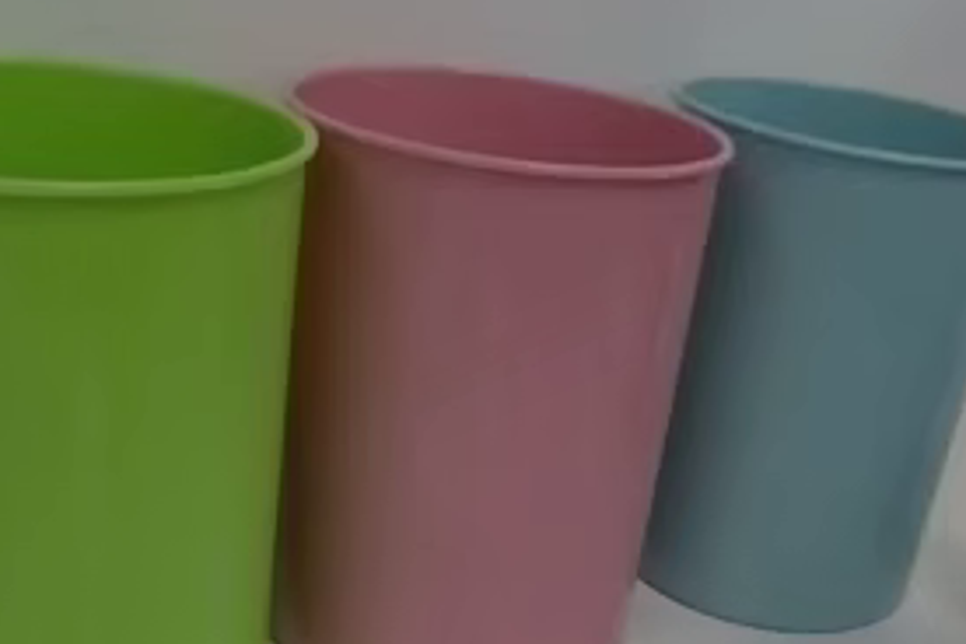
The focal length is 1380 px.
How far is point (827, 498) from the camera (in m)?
0.592
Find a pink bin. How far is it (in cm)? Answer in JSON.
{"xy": [488, 341], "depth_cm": 45.1}
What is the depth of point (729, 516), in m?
0.603
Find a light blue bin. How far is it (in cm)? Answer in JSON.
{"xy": [848, 285], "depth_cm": 55.2}
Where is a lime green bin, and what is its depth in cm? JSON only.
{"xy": [26, 404], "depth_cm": 36.5}
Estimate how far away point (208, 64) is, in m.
0.522
